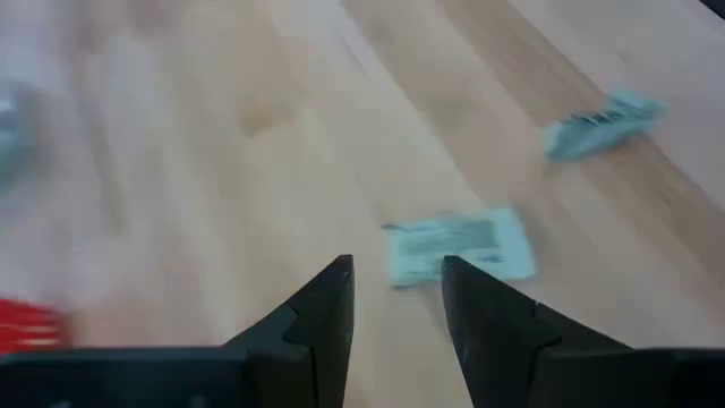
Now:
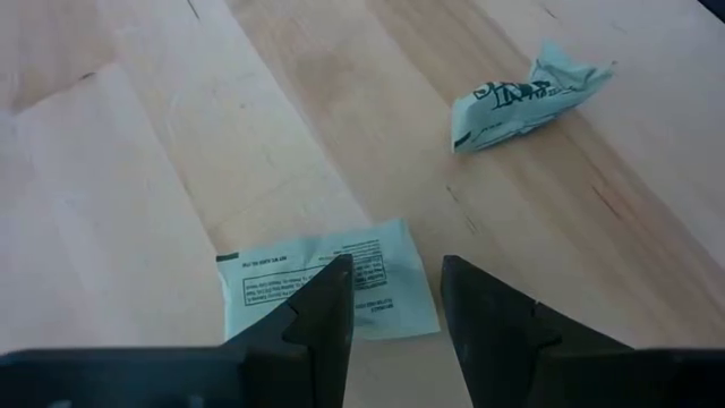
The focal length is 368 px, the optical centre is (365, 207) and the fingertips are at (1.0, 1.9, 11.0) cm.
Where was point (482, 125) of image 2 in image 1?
[567, 143]
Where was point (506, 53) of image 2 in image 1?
[587, 91]
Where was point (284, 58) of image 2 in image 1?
[422, 97]
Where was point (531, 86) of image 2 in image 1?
[605, 117]
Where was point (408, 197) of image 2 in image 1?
[513, 191]
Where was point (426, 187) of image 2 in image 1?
[526, 185]
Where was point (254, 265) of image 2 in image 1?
[407, 233]
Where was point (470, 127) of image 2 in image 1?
[559, 145]
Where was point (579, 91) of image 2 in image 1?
[642, 119]
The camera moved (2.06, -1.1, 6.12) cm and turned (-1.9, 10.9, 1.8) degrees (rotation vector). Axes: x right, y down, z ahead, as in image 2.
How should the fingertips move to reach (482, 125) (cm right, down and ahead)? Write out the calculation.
Same point in image 1: (567, 143)
Lens distortion: small
Without the rotation = (567, 143) rotated by (1.9, -10.9, -1.8) degrees = (482, 131)
Disparity in y = 131 − 125 = 6 px, too small to triangulate
Estimated depth ≈ 11.1 cm
Right of the camera = (x − centre x) × depth ÷ focal length = (482 − 365) × 11.1 ÷ 368 = 3.5 cm
Down from the camera = (y − centre y) × depth ÷ focal length = (125 − 207) × 11.1 ÷ 368 = -2.5 cm
From the fingertips = (right, down, depth) − fingertips = (3.5, -2.5, 11.1) − (1.0, 1.9, 11.0) = (2.5, -4.4, 0.1) cm
Is that point where the fingertips would close? no
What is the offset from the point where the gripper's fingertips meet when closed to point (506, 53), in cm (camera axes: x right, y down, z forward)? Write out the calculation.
Same point in image 1: (587, 91)
Lens distortion: small
Without the rotation = (587, 91) rotated by (1.9, -10.9, -1.8) degrees = (499, 83)
Disparity in y = 83 − 53 = 30 px
Pixels from centre = 83 − 207 = -124 px
Depth = (focal length × move down − pixels from centre × move ahead) ÷ disparity = (368 × (-1.1) − (-124) × 6.12) ÷ 30 = (-404.8 − (-758.88)) ÷ 30 = 354.08 ÷ 30 = 11.8 cm
Right of the camera = (x − centre x) × depth ÷ focal length = (506 − 365) × 11.8 ÷ 368 = 4.5 cm
Down from the camera = (y − centre y) × depth ÷ focal length = (53 − 207) × 11.8 ÷ 368 = -4.9 cm
From the fingertips = (right, down, depth) − fingertips = (4.5, -4.9, 11.8) − (1.0, 1.9, 11.0) = (3.5, -6.8, 0.8) cm
Is that point where the fingertips would close? no
